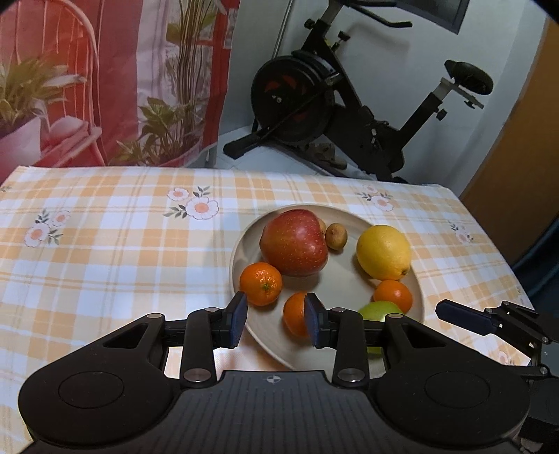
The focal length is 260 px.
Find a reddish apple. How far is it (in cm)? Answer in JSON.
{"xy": [292, 240], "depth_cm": 21.6}
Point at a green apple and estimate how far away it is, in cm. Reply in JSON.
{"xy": [375, 311], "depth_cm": 19.6}
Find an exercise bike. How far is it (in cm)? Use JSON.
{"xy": [296, 108], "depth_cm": 115.1}
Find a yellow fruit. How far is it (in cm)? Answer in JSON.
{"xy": [383, 248], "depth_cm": 23.9}
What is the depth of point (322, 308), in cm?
12.3
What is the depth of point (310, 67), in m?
0.995
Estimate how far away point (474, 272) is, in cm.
32.1
